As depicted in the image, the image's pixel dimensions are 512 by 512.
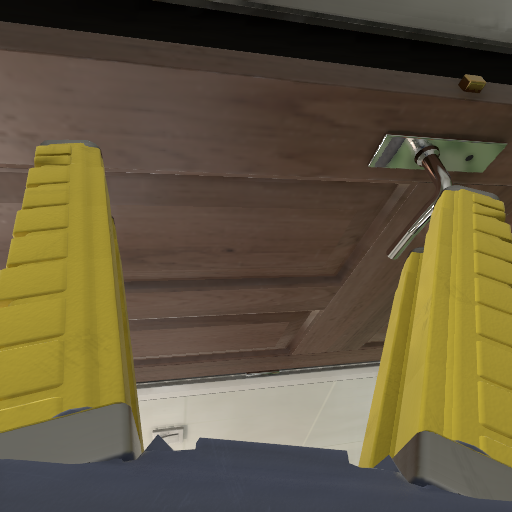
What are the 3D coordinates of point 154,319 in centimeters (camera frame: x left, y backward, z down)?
(18.0, -64.2, 11.3)

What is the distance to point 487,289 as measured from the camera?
90 millimetres

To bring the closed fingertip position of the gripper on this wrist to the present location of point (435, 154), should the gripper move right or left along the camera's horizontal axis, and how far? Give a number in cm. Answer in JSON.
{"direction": "right", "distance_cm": 18.1}

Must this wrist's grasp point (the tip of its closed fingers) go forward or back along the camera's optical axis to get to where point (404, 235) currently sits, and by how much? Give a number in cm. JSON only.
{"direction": "forward", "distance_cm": 26.3}

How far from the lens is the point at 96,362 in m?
0.065

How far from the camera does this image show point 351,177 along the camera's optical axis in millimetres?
405

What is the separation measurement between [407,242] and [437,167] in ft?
0.292

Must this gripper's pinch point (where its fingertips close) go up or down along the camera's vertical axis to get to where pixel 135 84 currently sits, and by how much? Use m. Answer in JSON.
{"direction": "up", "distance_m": 0.116}

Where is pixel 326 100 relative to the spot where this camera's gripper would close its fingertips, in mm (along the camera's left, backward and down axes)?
(-58, -175, -119)

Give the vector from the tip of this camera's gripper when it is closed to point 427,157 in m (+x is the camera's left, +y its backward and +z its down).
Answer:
(-0.173, -0.230, -0.084)

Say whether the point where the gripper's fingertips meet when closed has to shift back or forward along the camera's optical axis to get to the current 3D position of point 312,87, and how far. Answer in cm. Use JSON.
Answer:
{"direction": "forward", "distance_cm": 16.2}

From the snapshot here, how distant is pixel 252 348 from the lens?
0.815 meters

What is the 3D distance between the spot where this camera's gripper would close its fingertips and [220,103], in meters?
0.200

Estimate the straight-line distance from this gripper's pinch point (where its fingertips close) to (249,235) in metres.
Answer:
0.326

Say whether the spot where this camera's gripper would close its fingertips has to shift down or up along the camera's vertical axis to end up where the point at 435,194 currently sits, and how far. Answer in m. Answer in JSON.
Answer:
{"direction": "up", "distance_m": 0.043}

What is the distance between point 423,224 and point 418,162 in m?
0.066

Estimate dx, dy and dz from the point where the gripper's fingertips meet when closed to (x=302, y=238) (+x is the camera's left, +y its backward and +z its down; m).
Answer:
(-0.059, -0.348, -0.006)

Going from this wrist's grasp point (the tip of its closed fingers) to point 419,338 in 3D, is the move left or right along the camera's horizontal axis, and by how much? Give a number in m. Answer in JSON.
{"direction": "right", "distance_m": 0.034}

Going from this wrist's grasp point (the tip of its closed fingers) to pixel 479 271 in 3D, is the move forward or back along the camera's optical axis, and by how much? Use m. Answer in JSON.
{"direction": "back", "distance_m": 0.051}
